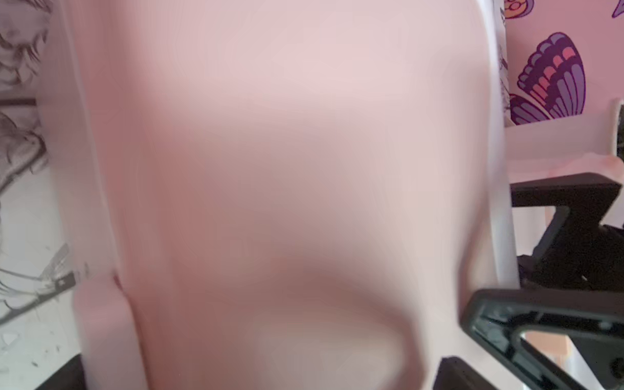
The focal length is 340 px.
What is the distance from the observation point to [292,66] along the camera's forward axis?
0.235 ft

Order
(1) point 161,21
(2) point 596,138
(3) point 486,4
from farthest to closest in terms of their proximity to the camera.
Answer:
(2) point 596,138, (3) point 486,4, (1) point 161,21

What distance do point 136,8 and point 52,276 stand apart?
0.162 metres

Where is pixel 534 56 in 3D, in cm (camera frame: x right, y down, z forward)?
(38.0, -22.7, 64.1)

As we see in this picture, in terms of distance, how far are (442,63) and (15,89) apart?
0.187 m

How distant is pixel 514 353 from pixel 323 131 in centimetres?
10.0

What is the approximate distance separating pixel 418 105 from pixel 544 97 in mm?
667

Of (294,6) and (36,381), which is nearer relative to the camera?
(294,6)

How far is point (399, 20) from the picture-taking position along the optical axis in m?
0.091

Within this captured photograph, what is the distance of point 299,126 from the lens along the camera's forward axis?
0.241ft

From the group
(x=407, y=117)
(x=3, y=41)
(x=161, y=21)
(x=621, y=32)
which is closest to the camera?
(x=161, y=21)

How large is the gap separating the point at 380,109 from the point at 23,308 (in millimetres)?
184

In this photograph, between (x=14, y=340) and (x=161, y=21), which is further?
(x=14, y=340)

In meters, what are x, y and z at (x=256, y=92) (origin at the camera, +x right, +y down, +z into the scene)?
(-0.011, -0.019, 0.067)

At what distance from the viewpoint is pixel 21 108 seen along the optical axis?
5.92 inches

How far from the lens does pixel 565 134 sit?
0.454m

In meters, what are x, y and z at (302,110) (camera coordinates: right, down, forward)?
(-0.003, -0.017, 0.074)

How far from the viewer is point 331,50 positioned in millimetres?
78

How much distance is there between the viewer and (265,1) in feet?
0.221

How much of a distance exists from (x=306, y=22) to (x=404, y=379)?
0.317ft

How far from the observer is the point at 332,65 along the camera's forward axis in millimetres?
78

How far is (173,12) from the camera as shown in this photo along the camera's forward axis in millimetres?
58

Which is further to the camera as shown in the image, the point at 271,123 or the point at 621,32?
the point at 621,32
